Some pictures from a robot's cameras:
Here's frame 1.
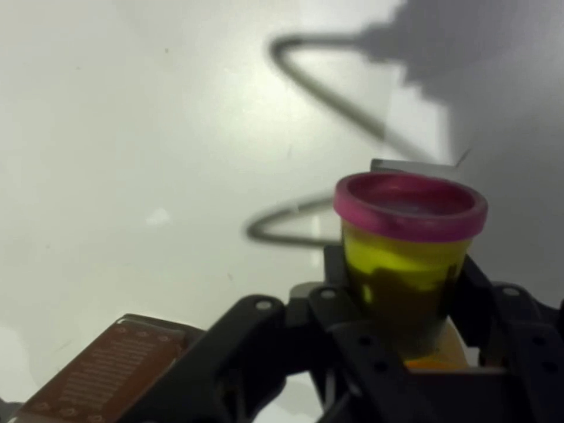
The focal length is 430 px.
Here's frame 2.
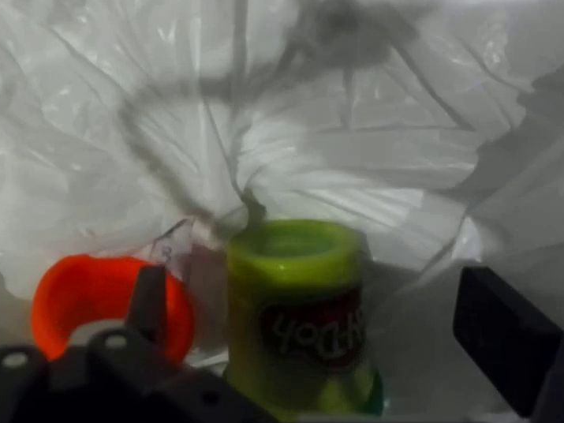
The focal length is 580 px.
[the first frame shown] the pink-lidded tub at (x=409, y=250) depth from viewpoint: 0.124 m
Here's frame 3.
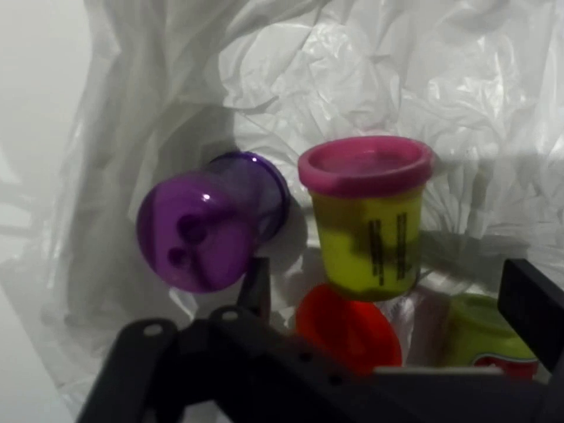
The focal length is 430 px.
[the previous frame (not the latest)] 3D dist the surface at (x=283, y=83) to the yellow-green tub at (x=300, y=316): 0.066 m
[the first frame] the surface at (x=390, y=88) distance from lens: 0.174 m
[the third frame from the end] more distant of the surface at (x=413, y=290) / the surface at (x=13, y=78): The surface at (x=13, y=78)
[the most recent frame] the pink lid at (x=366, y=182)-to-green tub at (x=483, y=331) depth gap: 0.023 m
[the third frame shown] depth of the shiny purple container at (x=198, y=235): 0.155 m
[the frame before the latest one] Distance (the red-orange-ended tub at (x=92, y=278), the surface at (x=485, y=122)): 0.128 m
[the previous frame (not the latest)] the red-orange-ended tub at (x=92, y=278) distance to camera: 0.186 m
